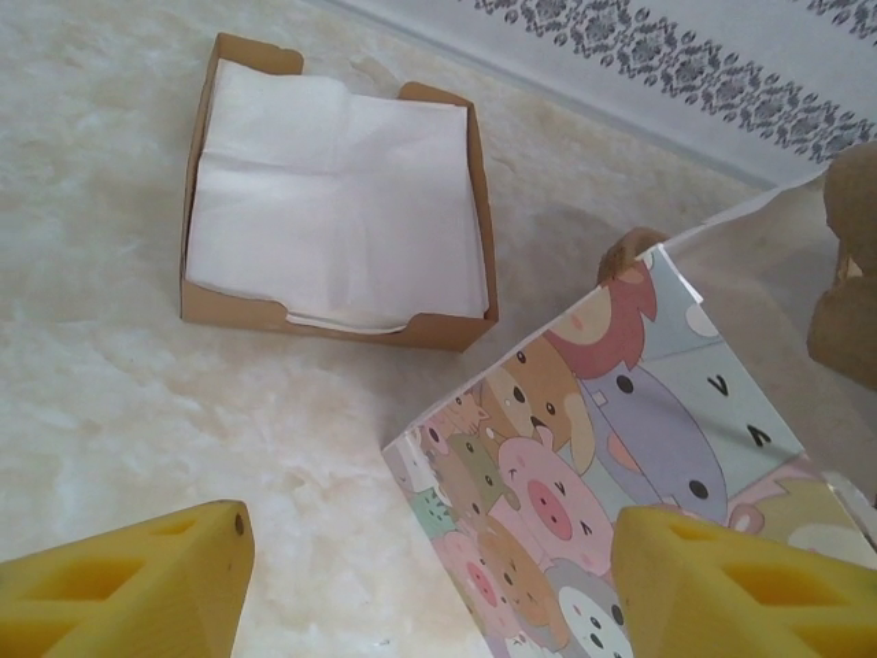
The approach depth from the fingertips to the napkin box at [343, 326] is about 254 mm.
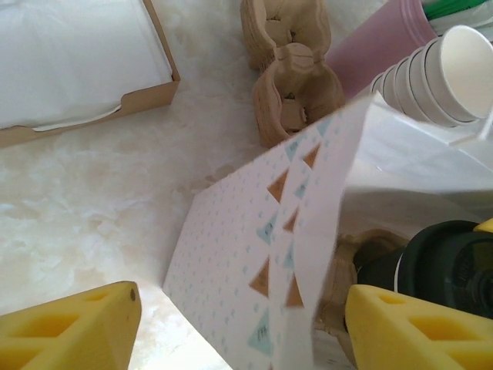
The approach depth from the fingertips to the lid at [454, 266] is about 45 mm.
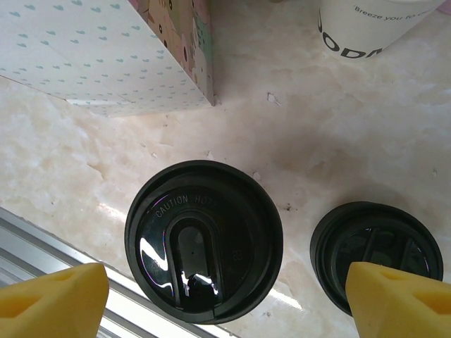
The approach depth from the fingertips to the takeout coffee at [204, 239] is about 38 mm.
